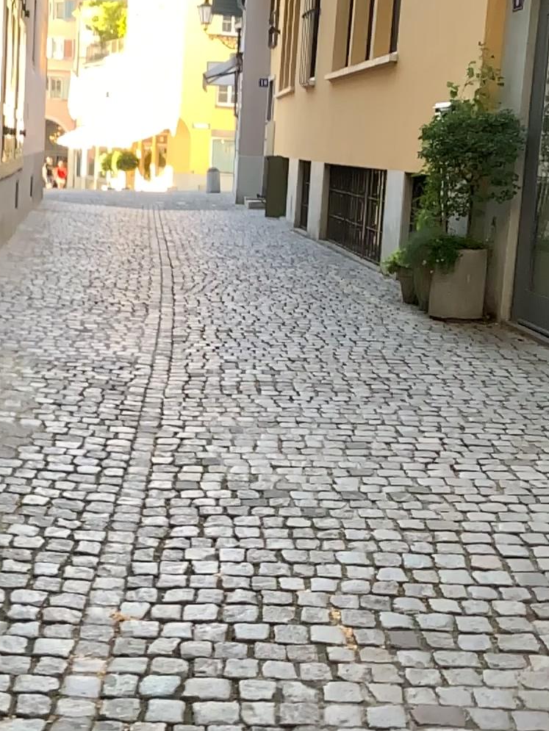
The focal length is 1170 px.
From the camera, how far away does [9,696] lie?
267 cm

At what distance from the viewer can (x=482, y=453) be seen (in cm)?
479

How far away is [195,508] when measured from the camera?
405 cm

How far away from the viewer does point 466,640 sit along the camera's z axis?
3.07m

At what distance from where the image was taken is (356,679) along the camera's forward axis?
2.84 m

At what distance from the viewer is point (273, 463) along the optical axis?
180 inches

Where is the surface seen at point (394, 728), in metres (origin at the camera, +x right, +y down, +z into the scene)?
(0.26, 0.79, 2.61)

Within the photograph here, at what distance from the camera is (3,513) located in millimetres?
3870

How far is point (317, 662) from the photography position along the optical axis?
2.92 metres

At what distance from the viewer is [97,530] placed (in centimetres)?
378
